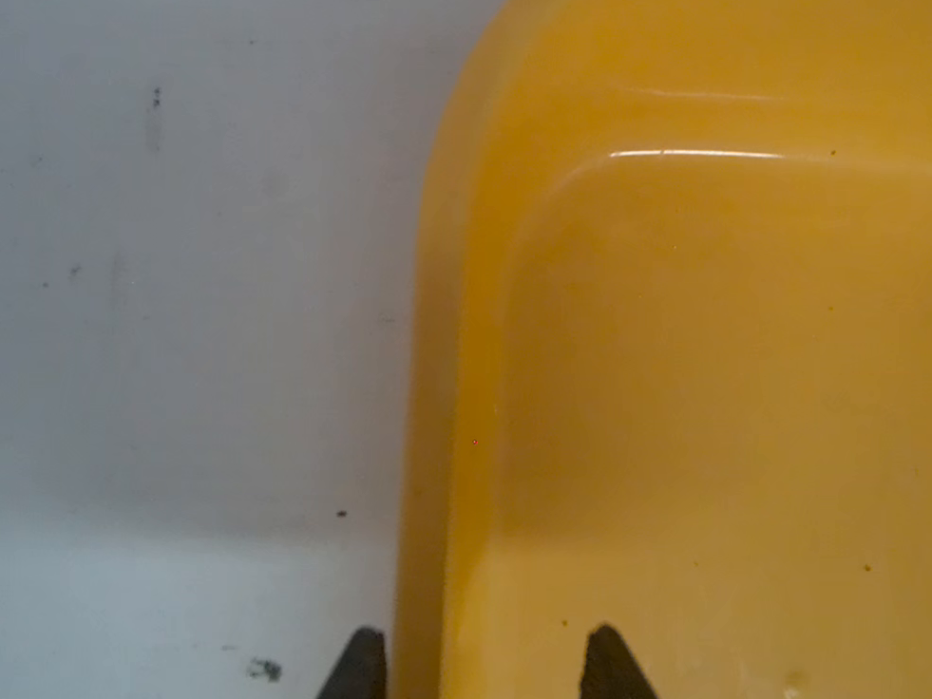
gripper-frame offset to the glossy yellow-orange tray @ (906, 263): 3.7 inches right, 1.1 inches up, 2.7 inches forward
